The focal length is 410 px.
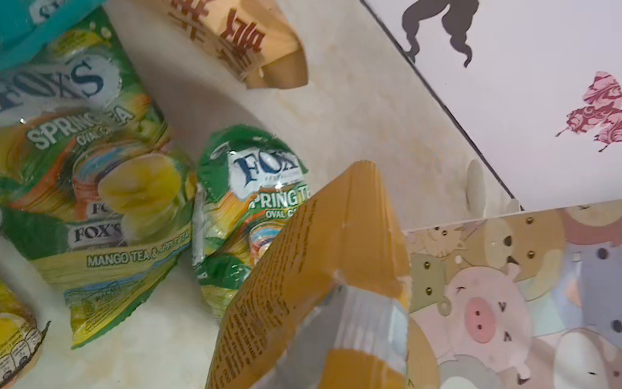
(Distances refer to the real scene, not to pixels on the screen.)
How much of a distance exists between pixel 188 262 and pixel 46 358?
0.099 meters

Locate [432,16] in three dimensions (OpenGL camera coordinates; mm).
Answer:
(178, 241, -596)

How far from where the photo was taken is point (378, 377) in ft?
0.248

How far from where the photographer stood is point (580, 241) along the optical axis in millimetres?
229

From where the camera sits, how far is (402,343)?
0.084m

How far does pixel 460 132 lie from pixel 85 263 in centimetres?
62.0

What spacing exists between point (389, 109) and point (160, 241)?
14.86 inches

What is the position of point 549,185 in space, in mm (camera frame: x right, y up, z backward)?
(499, 18, -841)

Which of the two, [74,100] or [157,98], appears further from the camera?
[157,98]

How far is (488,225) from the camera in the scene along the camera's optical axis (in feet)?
0.906

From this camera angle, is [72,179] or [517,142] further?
[517,142]

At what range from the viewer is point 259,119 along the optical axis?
1.244 feet

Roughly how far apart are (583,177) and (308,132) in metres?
0.669

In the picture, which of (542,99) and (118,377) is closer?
(118,377)

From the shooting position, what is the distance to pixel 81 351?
24.5cm

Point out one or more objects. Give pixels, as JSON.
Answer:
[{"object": "yellow-orange snack packet", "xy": [303, 313]}]

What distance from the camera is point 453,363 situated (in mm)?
271

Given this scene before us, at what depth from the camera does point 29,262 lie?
22.3 cm
